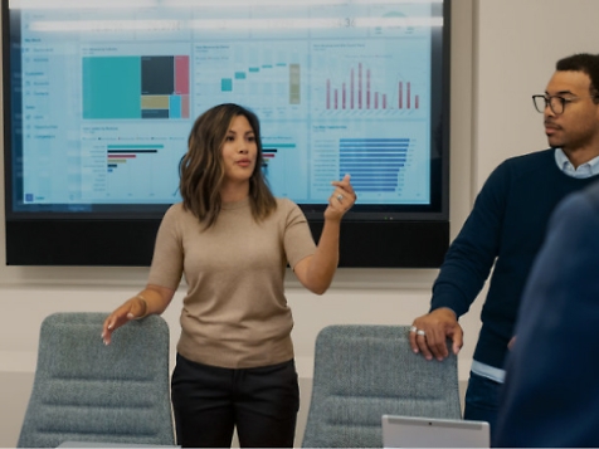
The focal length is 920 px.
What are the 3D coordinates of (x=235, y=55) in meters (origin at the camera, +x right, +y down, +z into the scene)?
(-0.31, -0.83, 4.50)

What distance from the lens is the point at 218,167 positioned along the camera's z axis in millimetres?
2979

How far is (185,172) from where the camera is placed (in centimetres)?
303

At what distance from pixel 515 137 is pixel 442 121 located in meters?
0.35

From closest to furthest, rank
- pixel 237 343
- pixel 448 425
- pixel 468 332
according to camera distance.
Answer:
pixel 448 425 → pixel 237 343 → pixel 468 332

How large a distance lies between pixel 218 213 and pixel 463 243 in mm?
780

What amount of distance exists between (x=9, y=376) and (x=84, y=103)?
1389 millimetres

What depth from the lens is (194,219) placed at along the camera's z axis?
2.99 metres

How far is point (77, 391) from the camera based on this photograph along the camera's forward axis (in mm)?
3010

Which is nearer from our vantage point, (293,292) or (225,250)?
(225,250)

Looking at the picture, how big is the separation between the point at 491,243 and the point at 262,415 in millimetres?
878

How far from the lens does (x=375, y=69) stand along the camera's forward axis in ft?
14.7

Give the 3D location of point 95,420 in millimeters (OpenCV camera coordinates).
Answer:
(-672, 646, 2982)

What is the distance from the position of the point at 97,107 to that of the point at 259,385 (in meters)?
2.20

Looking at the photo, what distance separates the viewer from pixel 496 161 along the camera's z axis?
14.4ft

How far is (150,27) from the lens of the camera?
450 centimetres

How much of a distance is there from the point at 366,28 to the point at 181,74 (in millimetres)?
928

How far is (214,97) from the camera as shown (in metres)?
4.50

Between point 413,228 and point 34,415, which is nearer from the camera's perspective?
point 34,415

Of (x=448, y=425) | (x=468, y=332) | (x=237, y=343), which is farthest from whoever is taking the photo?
(x=468, y=332)

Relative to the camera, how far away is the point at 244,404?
2.87 m

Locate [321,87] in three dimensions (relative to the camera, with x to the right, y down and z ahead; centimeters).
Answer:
(11, -67, 450)

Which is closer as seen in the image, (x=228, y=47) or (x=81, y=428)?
(x=81, y=428)
